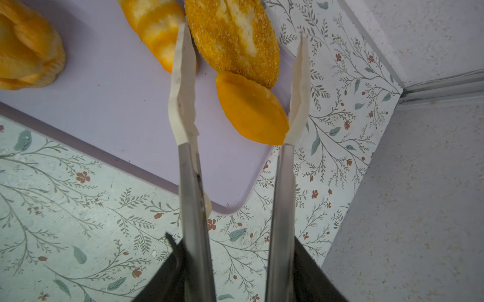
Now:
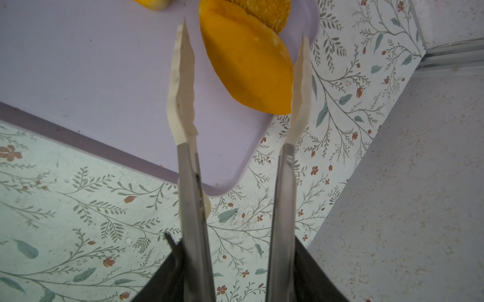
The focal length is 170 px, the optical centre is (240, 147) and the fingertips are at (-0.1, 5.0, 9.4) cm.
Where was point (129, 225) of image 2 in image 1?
[156, 238]
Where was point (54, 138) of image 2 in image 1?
[114, 165]
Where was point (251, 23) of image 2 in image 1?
[250, 85]
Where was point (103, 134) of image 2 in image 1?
[145, 162]
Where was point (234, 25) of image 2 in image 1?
[238, 87]
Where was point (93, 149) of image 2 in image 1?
[137, 173]
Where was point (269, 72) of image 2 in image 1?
[264, 115]
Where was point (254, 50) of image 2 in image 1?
[253, 102]
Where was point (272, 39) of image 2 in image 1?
[265, 94]
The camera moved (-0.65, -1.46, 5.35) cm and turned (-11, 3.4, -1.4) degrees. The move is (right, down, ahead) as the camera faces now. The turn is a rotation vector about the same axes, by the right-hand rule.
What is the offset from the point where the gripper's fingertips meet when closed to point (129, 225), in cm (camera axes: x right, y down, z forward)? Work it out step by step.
Same point in image 1: (156, 238)
Lens distortion: small
Without the rotation = (156, 238) rotated by (11, -3.4, 1.4) degrees = (149, 200)
Shift in y = 200 − 225 = -25 px
Pixels from centre = 200 − 147 = 53 px
Depth = (focal length × move down − pixels from centre × move ahead) / shift = (170 × (-1.46) − 53 × 5.35) / (-25) = (-248.2 − 283.55) / (-25) = -531.75 / (-25) = 21.3 cm
Right of the camera ≈ -13.9 cm
Down from the camera ≈ 9.2 cm
From the fingertips = (right, down, depth) − fingertips = (-13.9, 9.2, 21.3) − (-0.1, 5.0, 9.4) = (-13.8, 4.2, 11.9) cm
Is that point where the fingertips would close? no
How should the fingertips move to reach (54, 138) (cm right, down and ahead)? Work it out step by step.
Same point in image 1: (114, 165)
Lens distortion: small
Without the rotation = (114, 165) rotated by (11, -3.4, 1.4) degrees = (98, 129)
Shift in x = 98 − 54 = 44 px
Pixels from centre = 98 − 240 = -142 px
Depth = (focal length × move right − pixels from centre × move ahead) / shift = (170 × (-0.65) − (-142) × 5.35) / 44 = (-110.5 − (-759.7)) / 44 = 649.2 / 44 = 14.8 cm
Right of the camera = (x − centre x) × depth / focal length = (54 − 240) × 14.8 / 170 = -16.2 cm
Down from the camera = (y − centre y) × depth / focal length = (138 − 147) × 14.8 / 170 = -0.8 cm
From the fingertips = (right, down, depth) − fingertips = (-16.2, -0.8, 14.8) − (-0.1, 5.0, 9.4) = (-16.1, -5.8, 5.4) cm
Is that point where the fingertips would close? no
